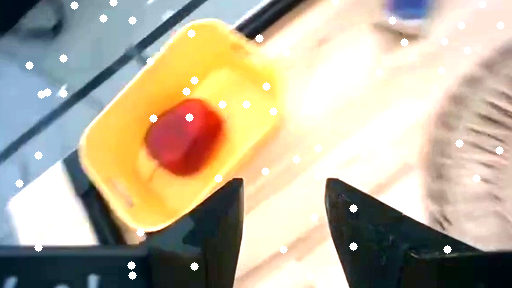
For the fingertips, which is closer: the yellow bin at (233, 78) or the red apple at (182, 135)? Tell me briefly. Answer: Closer one's the red apple.
